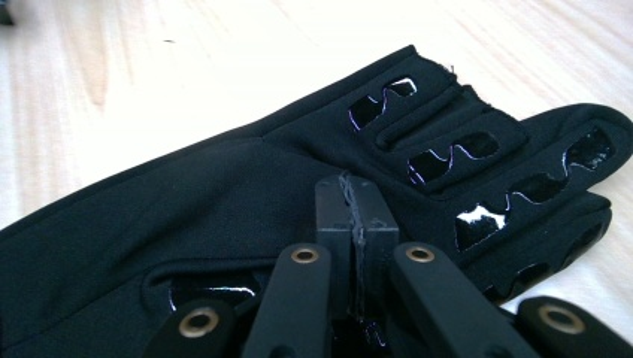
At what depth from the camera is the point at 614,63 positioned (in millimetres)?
144

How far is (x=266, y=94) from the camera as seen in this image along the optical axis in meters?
0.146

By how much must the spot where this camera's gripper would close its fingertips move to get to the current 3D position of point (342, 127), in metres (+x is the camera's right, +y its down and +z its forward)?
(0.001, -0.026, 0.011)

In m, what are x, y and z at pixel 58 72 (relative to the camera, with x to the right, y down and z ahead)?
(-0.129, -0.053, 0.161)

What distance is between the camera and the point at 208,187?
0.109 meters

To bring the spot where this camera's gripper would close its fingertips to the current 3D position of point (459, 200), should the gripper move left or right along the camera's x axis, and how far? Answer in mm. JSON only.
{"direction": "right", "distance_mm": 35}

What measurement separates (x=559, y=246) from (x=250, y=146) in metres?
0.101

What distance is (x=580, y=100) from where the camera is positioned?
136mm

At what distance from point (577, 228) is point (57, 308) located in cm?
15.1

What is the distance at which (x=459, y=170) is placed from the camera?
103mm

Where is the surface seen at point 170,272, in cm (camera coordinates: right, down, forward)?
(-4.3, 2.8, 9.6)

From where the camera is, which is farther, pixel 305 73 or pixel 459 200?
pixel 305 73

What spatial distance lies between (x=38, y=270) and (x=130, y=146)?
59 mm

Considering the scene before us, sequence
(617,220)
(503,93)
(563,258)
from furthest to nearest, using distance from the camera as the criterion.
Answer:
(503,93)
(617,220)
(563,258)

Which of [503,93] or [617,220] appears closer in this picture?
[617,220]

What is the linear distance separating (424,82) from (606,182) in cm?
6.9

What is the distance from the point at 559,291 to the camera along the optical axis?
0.089 metres

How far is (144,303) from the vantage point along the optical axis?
9.3 centimetres

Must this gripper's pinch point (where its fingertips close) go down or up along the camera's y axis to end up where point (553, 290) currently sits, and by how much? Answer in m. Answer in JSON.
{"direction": "down", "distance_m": 0.024}

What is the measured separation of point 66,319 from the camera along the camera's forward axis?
93 mm

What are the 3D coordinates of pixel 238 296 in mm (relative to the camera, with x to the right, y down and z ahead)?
(-22, 34, 94)

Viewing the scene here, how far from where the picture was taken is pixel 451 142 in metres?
0.110

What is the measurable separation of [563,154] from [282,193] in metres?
0.090

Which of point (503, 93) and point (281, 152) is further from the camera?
point (503, 93)

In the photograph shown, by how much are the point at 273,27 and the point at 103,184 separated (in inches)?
4.25

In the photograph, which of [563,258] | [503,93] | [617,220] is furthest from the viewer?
[503,93]

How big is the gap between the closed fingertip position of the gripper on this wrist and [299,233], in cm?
2.1
